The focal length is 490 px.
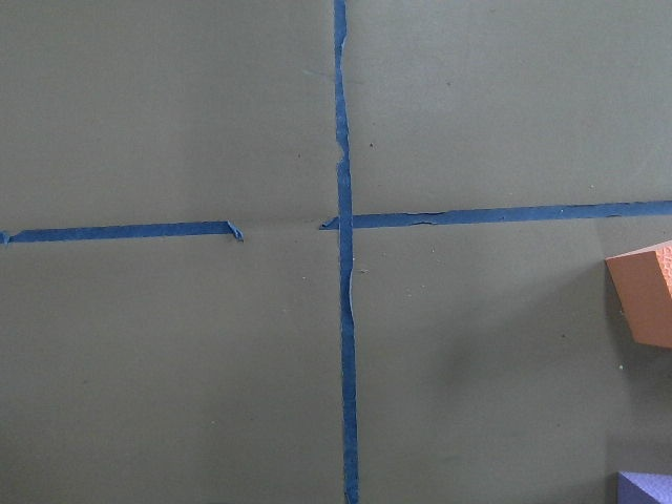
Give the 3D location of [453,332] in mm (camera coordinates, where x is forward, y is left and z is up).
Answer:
(346, -82, -58)

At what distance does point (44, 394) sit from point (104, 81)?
9.76 inches

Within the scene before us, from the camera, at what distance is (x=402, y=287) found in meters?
0.352

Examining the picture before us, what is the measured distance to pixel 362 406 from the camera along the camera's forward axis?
34.6 cm

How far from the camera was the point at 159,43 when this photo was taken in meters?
0.385

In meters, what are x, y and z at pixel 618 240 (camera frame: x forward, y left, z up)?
(0.341, -0.198, 0.007)

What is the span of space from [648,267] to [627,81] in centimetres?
14.7

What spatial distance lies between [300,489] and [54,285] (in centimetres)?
24.2

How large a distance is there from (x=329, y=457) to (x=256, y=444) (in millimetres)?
53

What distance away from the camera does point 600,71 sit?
1.157ft

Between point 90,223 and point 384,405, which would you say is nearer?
point 384,405

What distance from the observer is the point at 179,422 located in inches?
14.06

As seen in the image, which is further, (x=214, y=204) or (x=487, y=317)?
(x=214, y=204)

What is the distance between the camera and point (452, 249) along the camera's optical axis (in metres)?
0.351

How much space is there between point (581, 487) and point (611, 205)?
7.71 inches

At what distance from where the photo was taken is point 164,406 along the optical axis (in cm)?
35.9

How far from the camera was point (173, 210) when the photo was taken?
372mm

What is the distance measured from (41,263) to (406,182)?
0.289 m

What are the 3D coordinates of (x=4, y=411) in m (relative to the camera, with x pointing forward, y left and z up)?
(0.370, 0.255, -0.123)

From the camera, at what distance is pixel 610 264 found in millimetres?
336

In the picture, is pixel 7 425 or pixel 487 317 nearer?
pixel 487 317
